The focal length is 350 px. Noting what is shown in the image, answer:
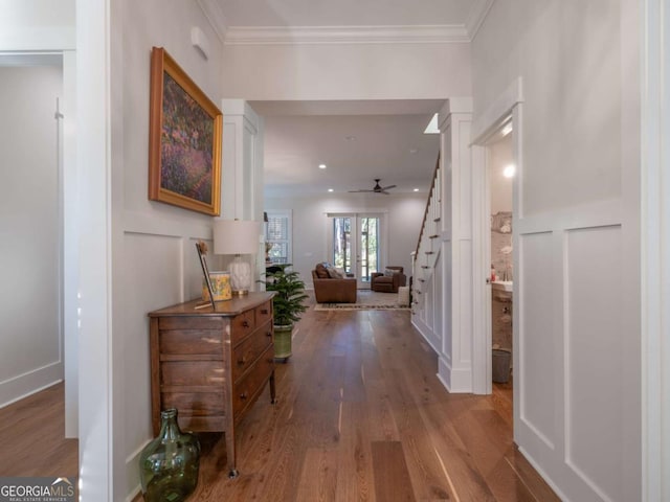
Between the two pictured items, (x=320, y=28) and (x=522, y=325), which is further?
(x=320, y=28)

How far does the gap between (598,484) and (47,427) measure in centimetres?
298

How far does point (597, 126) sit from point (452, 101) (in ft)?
5.27

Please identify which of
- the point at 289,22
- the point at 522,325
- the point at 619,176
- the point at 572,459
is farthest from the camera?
the point at 289,22

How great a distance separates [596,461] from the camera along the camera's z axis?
1401 mm

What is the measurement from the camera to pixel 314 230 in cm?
1045

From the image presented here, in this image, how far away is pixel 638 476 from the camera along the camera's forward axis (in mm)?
1165

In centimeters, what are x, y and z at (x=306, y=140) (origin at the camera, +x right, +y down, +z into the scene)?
(-44, -170, 543)

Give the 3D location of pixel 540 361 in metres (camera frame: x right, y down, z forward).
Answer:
(1.05, 0.56, 1.80)

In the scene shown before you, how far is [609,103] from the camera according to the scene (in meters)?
1.32

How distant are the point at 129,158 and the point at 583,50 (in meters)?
2.03

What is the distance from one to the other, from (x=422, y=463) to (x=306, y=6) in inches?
120

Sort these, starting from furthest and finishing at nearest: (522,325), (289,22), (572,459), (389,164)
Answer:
(389,164), (289,22), (522,325), (572,459)

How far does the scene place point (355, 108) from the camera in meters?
3.03

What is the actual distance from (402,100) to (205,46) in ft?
5.00

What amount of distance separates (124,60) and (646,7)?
198 cm

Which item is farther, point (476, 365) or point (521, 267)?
point (476, 365)

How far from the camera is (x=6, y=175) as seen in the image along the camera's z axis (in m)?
2.64

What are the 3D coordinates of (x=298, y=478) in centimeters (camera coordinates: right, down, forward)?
(-18, 113, 174)

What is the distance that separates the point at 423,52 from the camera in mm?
2859

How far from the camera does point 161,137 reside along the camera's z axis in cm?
185

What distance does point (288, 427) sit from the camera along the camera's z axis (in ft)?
7.38

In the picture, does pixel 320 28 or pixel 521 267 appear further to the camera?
pixel 320 28
